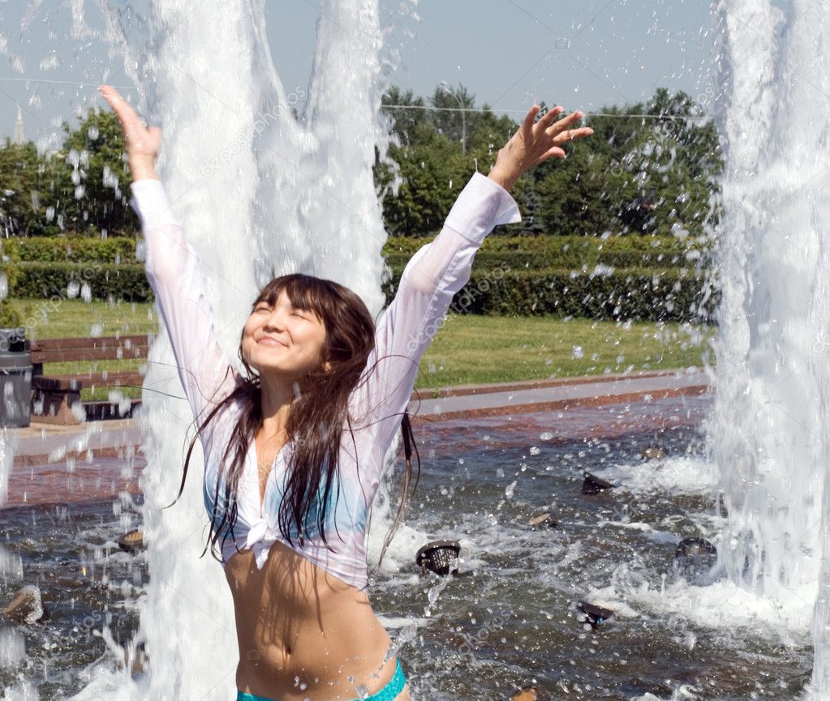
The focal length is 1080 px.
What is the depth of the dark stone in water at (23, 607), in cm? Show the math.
Edge pixels: (0, 614), (47, 614)
Real size ~ 21.7 cm
Size in pixels = 47 - 0 = 47 px
Depth = focal length * real size / size in pixels = 1080 * 21.7 / 47 = 498.6 cm
